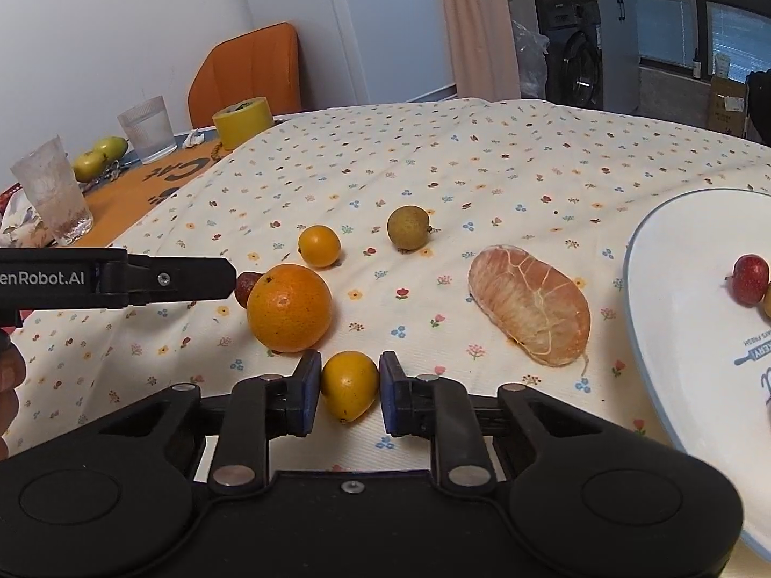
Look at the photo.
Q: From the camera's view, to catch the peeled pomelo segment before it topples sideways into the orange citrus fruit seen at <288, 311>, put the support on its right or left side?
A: left
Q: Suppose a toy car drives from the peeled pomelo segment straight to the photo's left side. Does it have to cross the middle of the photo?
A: yes
